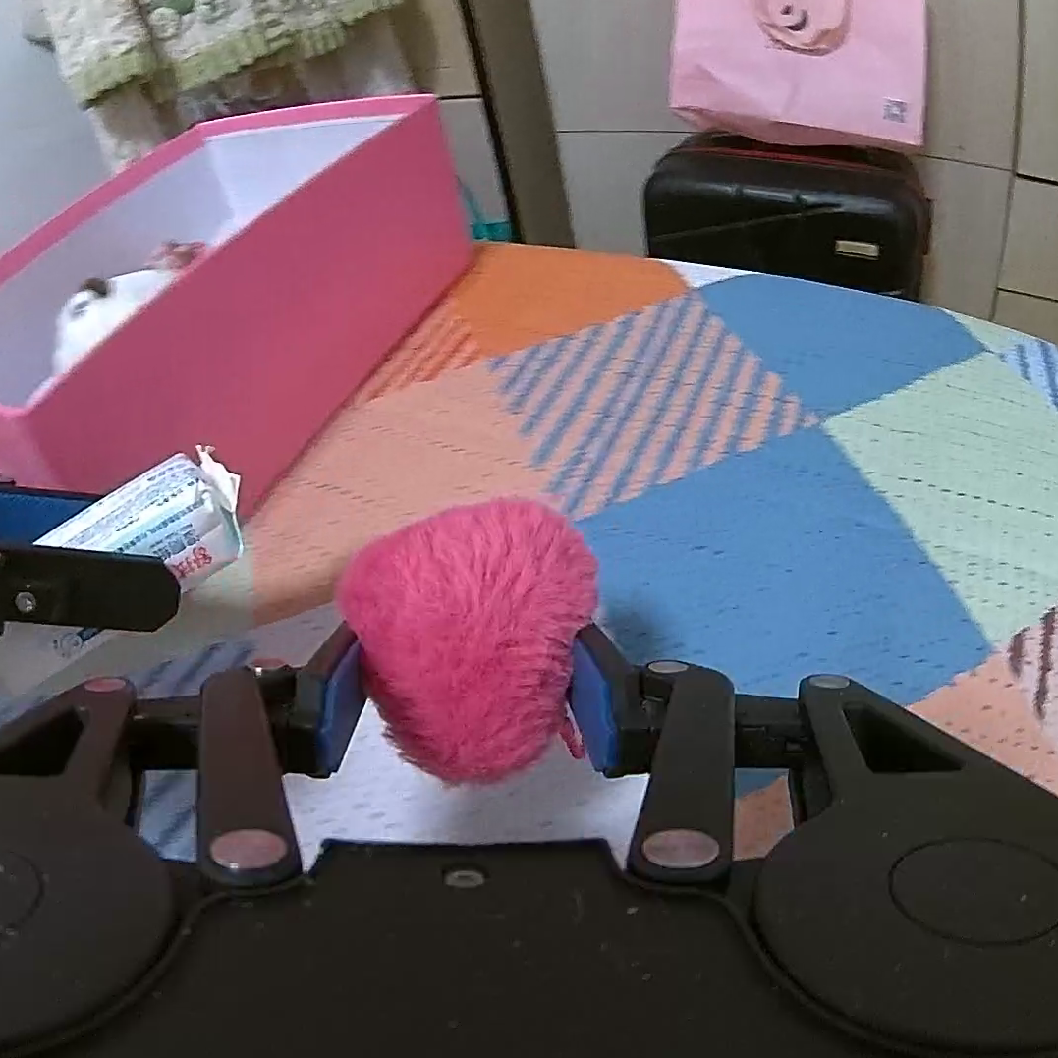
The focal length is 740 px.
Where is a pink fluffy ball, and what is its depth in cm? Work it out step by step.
Pixel: (470, 628)
Endpoints: (365, 683), (597, 601)
Size in pixels = √((597 − 365)² + (683 − 601)²) = 246 px
Actual size ≈ 4.8 cm
Distance = focal length × actual size / size in pixels = 740 × 4.8 / 246 = 14.4 cm
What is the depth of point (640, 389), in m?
0.316
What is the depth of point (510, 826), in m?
0.194
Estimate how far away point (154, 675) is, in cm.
25.8
